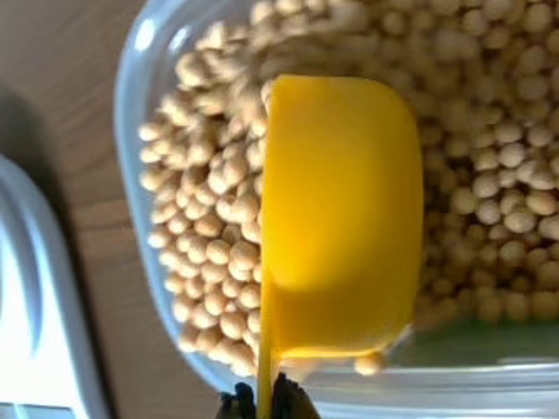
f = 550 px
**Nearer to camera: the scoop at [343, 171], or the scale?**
Should be the scoop.

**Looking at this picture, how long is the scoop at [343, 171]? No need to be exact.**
6 cm, roughly.

